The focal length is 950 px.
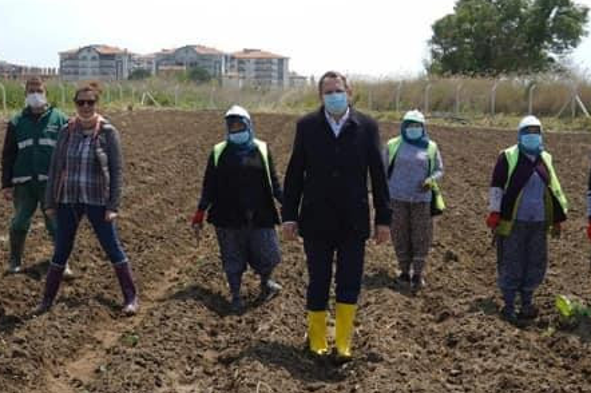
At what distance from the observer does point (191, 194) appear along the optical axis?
1550 cm

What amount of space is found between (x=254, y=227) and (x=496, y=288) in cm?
270

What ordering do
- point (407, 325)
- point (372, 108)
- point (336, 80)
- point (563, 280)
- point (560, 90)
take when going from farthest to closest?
point (372, 108), point (560, 90), point (563, 280), point (407, 325), point (336, 80)

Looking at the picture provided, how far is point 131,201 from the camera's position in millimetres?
14171

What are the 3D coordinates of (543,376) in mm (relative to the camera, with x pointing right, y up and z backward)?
(1684, -1217, -6475)

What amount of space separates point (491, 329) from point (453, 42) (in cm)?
5029

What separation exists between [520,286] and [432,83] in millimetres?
33368

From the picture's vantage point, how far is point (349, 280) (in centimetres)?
663

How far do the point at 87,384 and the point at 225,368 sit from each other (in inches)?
37.7

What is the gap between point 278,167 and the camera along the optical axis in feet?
63.1

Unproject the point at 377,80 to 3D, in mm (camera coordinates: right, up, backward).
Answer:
(3914, 5497, -44817)

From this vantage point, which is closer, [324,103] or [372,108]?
[324,103]

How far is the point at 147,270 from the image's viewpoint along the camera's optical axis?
10.0 m

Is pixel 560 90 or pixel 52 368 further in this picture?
pixel 560 90

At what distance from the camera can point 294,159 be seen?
653cm

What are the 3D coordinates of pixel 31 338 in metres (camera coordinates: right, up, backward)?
(-1.94, -1.04, -7.15)

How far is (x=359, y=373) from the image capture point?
6.54m

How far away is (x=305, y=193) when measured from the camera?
655cm

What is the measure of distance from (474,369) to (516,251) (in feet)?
5.40

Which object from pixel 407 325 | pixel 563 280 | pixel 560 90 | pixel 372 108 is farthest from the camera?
pixel 372 108

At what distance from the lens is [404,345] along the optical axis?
7213 millimetres

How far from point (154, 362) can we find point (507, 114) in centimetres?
3108
